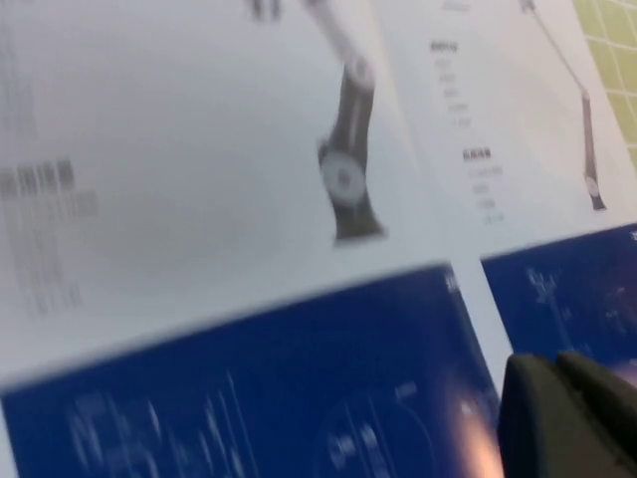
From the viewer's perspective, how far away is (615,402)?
9.1 cm

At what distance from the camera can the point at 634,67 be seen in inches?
17.37

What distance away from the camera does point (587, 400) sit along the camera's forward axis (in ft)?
0.303

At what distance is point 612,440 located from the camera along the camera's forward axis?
0.274ft

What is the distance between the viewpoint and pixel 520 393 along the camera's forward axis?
0.334 ft
